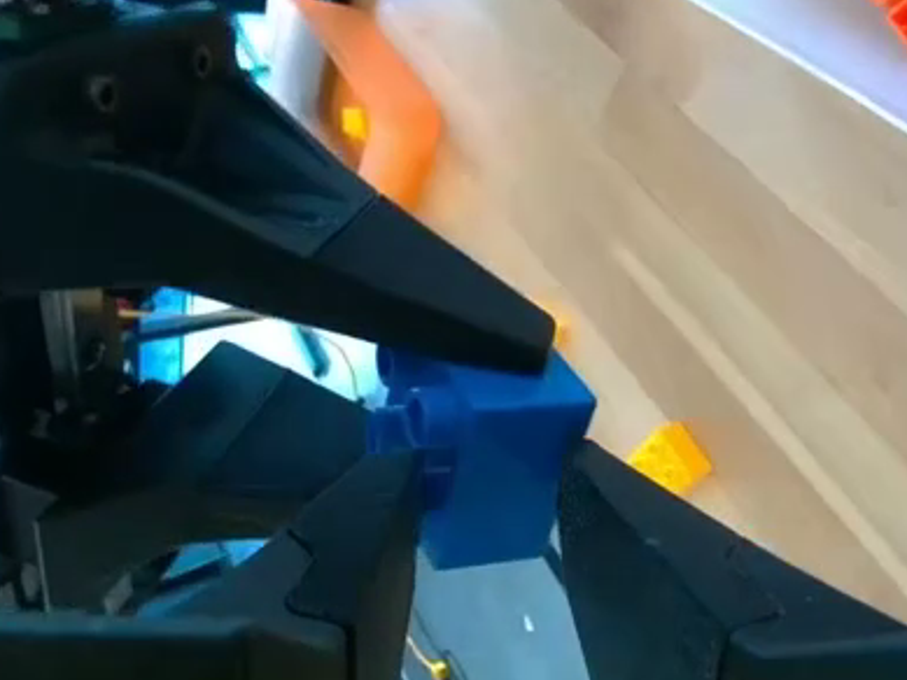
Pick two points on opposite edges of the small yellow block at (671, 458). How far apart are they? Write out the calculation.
Actual span ≈ 3.8 cm
Edge pixels: (648, 435), (699, 486)
Span in pixels = √((699 - 648)² + (486 - 435)²) = 72 px
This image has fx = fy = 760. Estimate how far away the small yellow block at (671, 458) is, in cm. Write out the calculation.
Distance = focal length · actual span / span in pixels = 760 · 3.8 / 72 = 40.1 cm
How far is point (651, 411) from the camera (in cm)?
45.5
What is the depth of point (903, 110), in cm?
24.6
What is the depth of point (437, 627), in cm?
263.4
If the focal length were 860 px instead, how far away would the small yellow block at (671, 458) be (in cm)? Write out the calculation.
Distance = focal length · actual span / span in pixels = 860 · 3.8 / 72 = 45.4 cm
